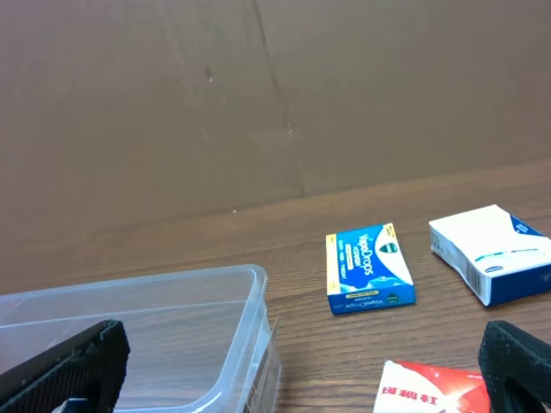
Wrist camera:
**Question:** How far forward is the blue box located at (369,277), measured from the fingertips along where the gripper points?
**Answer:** Approximately 0.232 meters

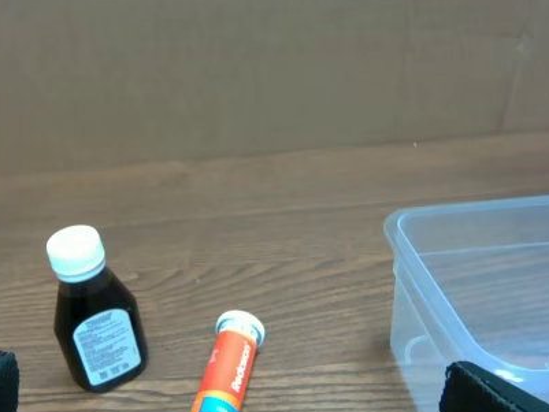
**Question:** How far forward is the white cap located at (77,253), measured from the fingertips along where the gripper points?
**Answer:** Approximately 0.147 meters

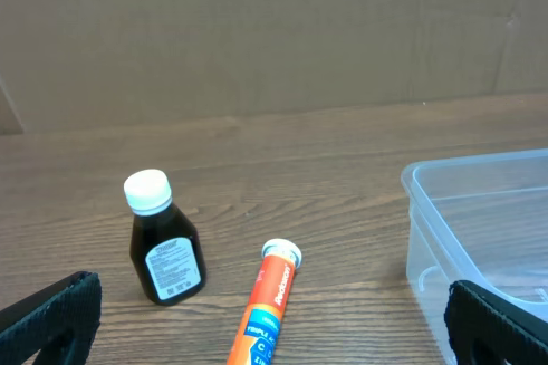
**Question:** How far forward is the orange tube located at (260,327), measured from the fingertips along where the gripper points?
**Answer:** Approximately 0.097 meters

